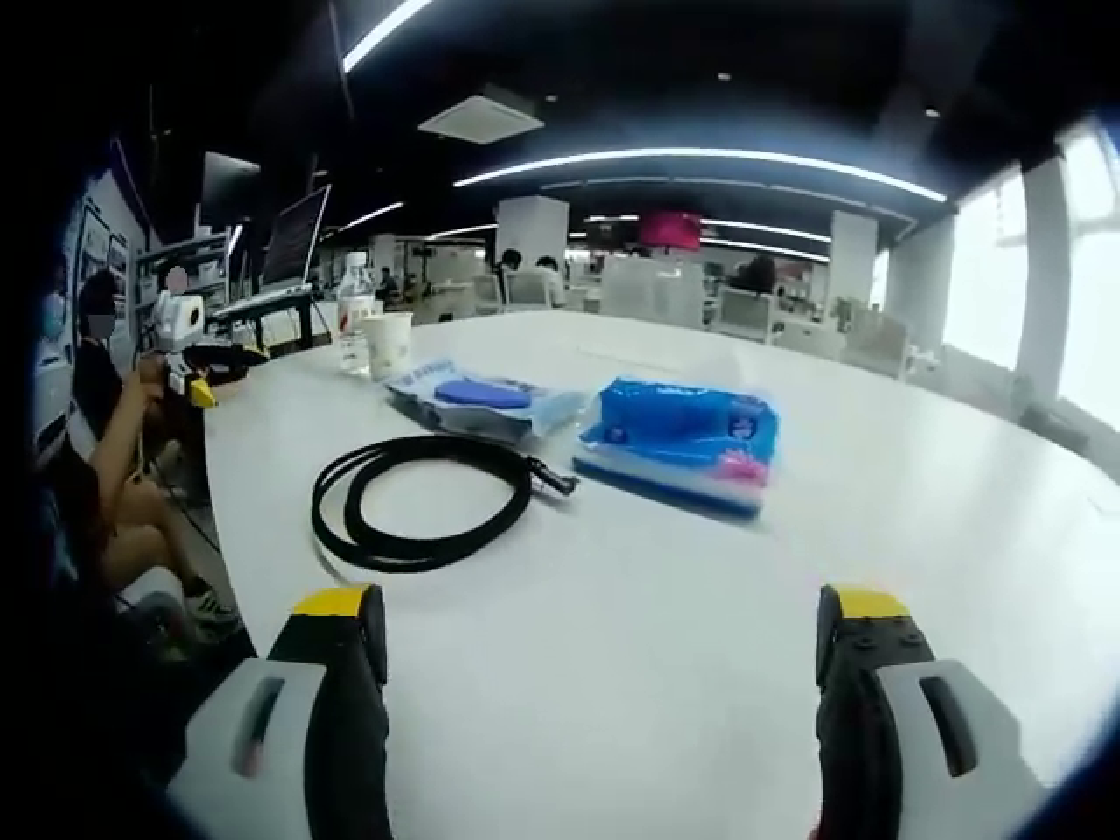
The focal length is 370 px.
width of the tissue pack in scene = 0.077 m.
larger camera distance the table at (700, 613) or the tissue pack = The tissue pack.
camera-to-bottle distance = 0.421 m.
